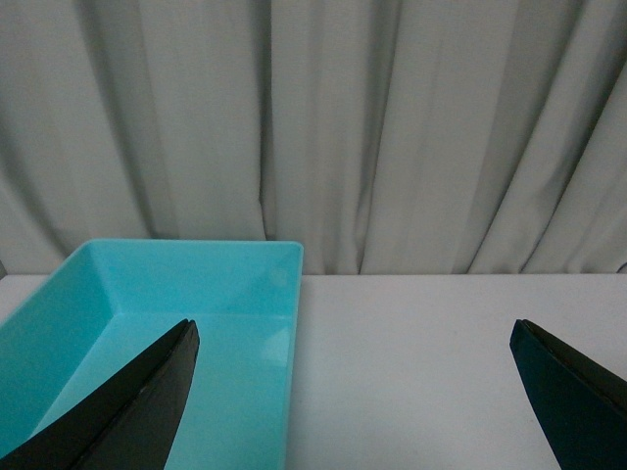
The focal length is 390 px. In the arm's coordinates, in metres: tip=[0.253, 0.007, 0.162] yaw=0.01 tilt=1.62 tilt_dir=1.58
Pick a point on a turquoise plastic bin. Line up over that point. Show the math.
Turquoise plastic bin: pixel (119, 293)
Spot straight below the gripper: below the picture
Gap right in the picture ≈ -0.235 m
Gap up in the picture ≈ 0.300 m
Picture right, in the arm's axes = (cos(yaw), sin(yaw)) = (cos(0.01), sin(0.01)) = (1.000, 0.010)
Picture up, in the arm's axes = (-sin(yaw), cos(yaw)) = (-0.010, 1.000)
Move = gap right * picture right + gap up * picture up = -0.235 * (1.000, 0.010) + 0.300 * (-0.010, 1.000) = (-0.238, 0.298) m
New position = tip + move = (0.253, 0.007) + (-0.238, 0.298) = (0.015, 0.305) m
Length of the move = sqrt((-0.238)^2 + 0.298^2) = 0.381 m
Lined up already (within 0.02 m)? 0.381 >= 0.02, so no
